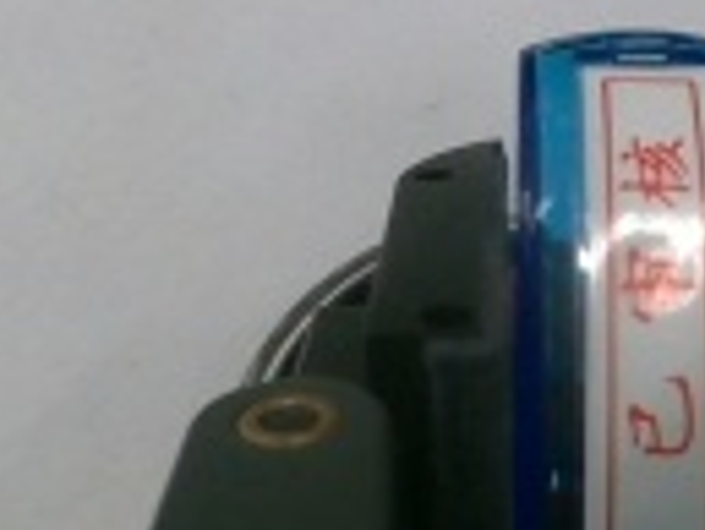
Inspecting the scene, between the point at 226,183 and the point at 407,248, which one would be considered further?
the point at 226,183

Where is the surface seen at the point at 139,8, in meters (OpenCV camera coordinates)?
(-0.029, -0.036, 0.178)

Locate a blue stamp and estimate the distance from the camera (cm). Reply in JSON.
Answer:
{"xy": [658, 363], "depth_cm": 9.3}

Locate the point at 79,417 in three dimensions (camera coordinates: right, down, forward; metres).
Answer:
(-0.033, 0.019, 0.152)

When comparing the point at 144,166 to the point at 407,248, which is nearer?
the point at 407,248

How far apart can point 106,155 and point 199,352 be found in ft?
0.104

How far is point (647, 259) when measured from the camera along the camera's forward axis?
9.5 centimetres

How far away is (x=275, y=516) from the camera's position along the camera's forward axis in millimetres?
71

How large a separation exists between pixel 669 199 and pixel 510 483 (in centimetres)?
2.8

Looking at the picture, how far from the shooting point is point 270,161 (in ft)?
0.543

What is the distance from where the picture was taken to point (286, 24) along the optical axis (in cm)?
17.5

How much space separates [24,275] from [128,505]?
34 mm

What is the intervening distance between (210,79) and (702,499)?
0.103 meters

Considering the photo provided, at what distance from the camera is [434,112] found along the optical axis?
0.547ft

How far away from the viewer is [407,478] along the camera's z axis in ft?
0.288

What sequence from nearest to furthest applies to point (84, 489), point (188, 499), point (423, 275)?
1. point (188, 499)
2. point (423, 275)
3. point (84, 489)

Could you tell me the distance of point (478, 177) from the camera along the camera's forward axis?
0.109 meters

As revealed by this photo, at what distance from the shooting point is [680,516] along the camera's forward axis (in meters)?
0.092
